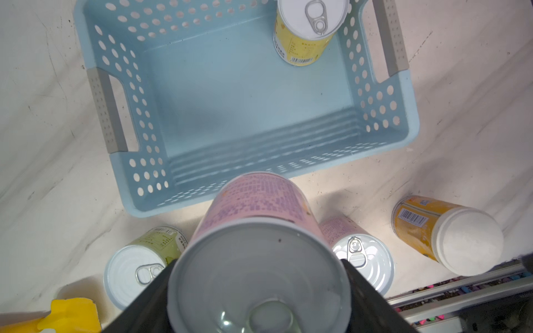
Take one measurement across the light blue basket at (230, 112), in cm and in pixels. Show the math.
Real span ~ 29.8 cm
Edges: (97, 111), (401, 35)
Apparent span = sqrt((401 - 97)**2 + (111 - 35)**2) = 313 px
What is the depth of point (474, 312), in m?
0.264
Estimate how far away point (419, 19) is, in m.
0.256
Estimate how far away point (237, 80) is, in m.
0.260
